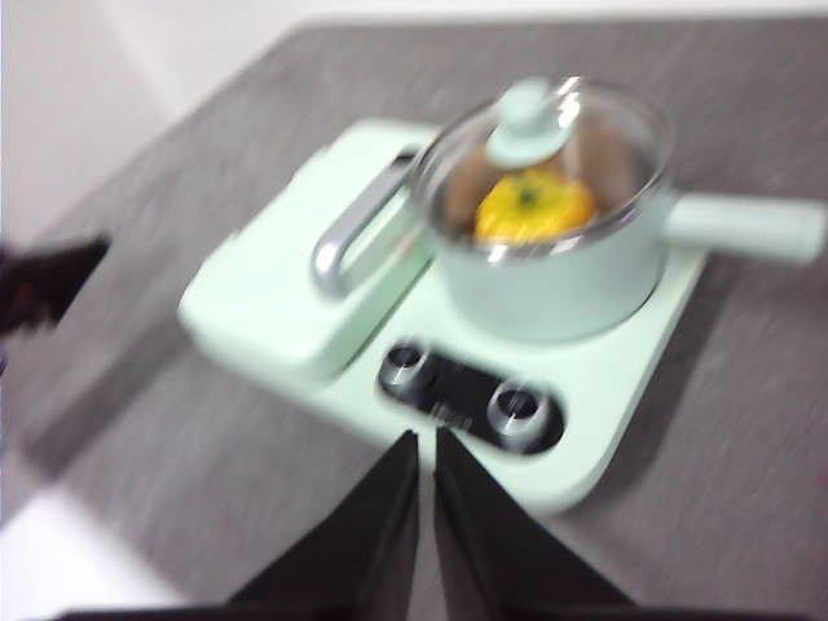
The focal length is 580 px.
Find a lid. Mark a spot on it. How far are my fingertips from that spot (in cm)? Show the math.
Where the fingertips would meet: pixel (429, 448), depth ≈ 12.3 cm
Lid: pixel (496, 175), depth ≈ 40.2 cm
Ahead = object depth - fingertip depth = 40.2 - 12.3 = 27.9 cm
Right of the fingertips ≈ 4.8 cm
Down from the fingertips ≈ -12.2 cm
Distance = √(ahead² + right² + down²) = √(27.9² + 4.8² + (-12.2)²) = 30.8 cm
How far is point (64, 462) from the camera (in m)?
0.512
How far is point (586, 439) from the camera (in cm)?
33.0
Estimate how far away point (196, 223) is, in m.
0.713
